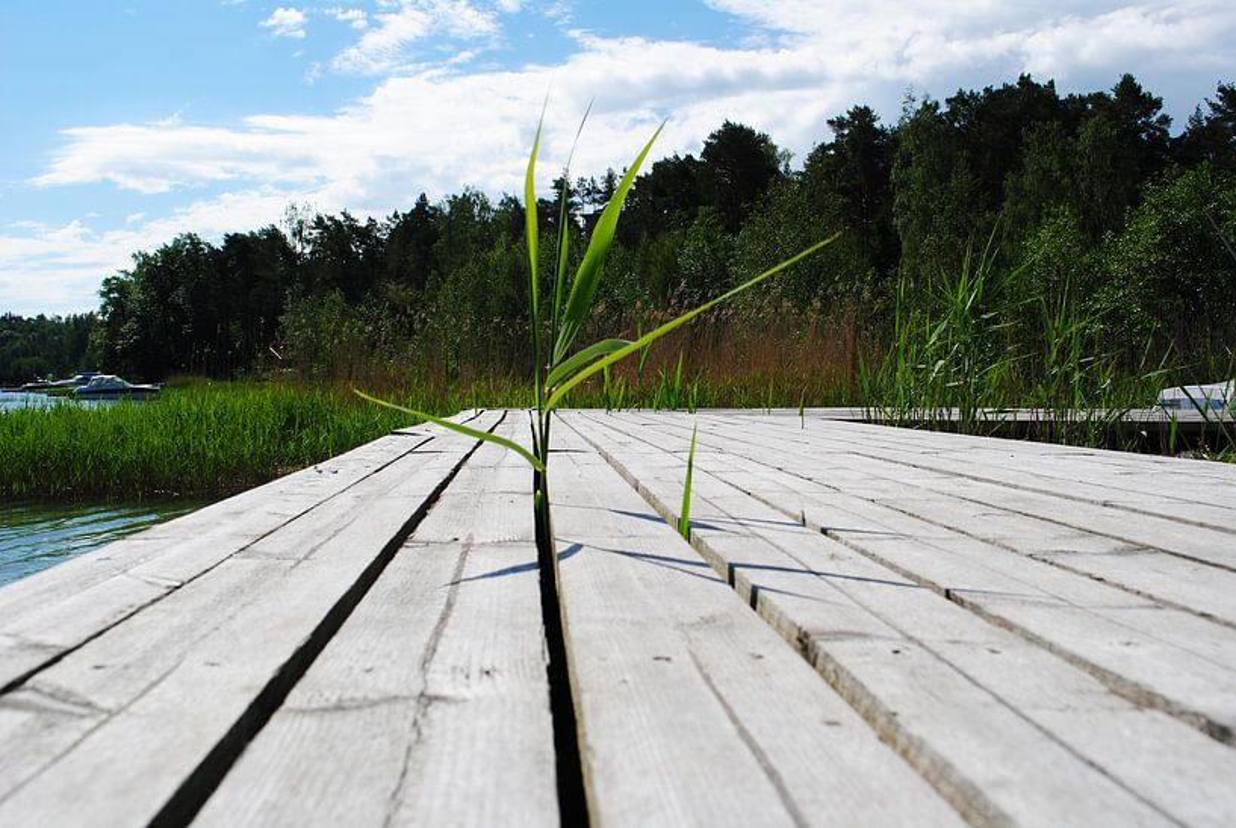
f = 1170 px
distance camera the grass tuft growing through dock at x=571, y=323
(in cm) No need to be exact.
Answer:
97 cm
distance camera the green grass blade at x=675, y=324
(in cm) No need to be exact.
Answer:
94 cm
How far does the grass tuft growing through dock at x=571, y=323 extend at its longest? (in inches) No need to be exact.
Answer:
14 in
